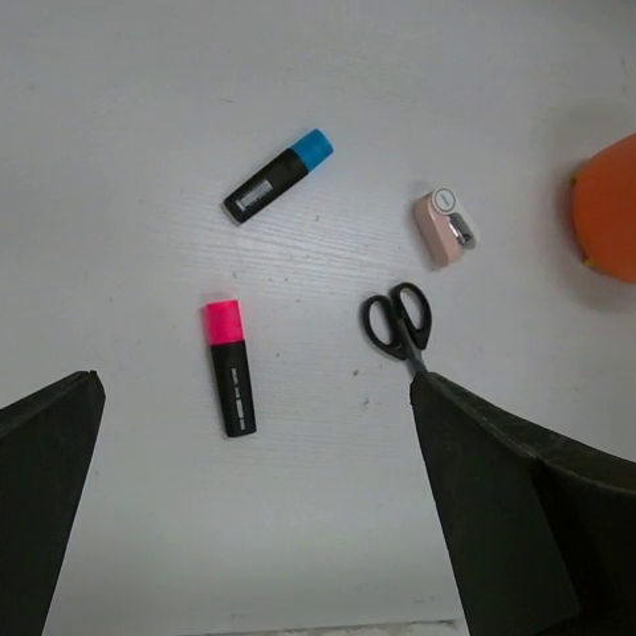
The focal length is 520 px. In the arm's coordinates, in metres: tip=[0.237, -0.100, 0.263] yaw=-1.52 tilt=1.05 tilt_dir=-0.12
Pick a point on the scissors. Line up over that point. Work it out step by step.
Scissors: pixel (407, 343)
Going straight down, the gripper lands at: (176, 390)
Error right in the image ≈ 0.196 m
Error up in the image ≈ 0.039 m
Image right, in the arm's axes = (cos(yaw), sin(yaw)) = (cos(-1.52), sin(-1.52)) = (0.051, -0.999)
Image up, in the arm's axes = (-sin(yaw), cos(yaw)) = (0.999, 0.051)
Move = error right × image right + error up × image up = 0.196 × (0.051, -0.999) + 0.039 × (0.999, 0.051) = (0.049, -0.194) m
Target = tip + move = (0.237, -0.100) + (0.049, -0.194) = (0.286, -0.294) m
Distance to move = √(0.049² + (-0.194)²) = 0.200 m
Lined up before moving (within 0.02 m)? 0.200 ≥ 0.02, so no
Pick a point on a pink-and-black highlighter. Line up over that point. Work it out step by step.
Pink-and-black highlighter: pixel (224, 323)
Going straight down, the gripper lands at: (176, 390)
Error right in the image ≈ 0.034 m
Error up in the image ≈ 0.050 m
Image right, in the arm's axes = (cos(yaw), sin(yaw)) = (cos(-1.52), sin(-1.52)) = (0.051, -0.999)
Image up, in the arm's axes = (-sin(yaw), cos(yaw)) = (0.999, 0.051)
Move = error right × image right + error up × image up = 0.034 × (0.051, -0.999) + 0.050 × (0.999, 0.051) = (0.052, -0.031) m
Target = tip + move = (0.237, -0.100) + (0.052, -0.031) = (0.289, -0.131) m
Distance to move = √(0.052² + (-0.031)²) = 0.061 m
Lined up before moving (within 0.02 m)? 0.061 ≥ 0.02, so no
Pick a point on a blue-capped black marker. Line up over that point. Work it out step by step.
Blue-capped black marker: pixel (286, 171)
Going straight down, the gripper lands at: (176, 390)
Error right in the image ≈ 0.083 m
Error up in the image ≈ 0.176 m
Image right, in the arm's axes = (cos(yaw), sin(yaw)) = (cos(-1.52), sin(-1.52)) = (0.051, -0.999)
Image up, in the arm's axes = (-sin(yaw), cos(yaw)) = (0.999, 0.051)
Move = error right × image right + error up × image up = 0.083 × (0.051, -0.999) + 0.176 × (0.999, 0.051) = (0.180, -0.074) m
Target = tip + move = (0.237, -0.100) + (0.180, -0.074) = (0.417, -0.174) m
Distance to move = √(0.180² + (-0.074)²) = 0.195 m
Lined up before moving (within 0.02 m)? 0.195 ≥ 0.02, so no
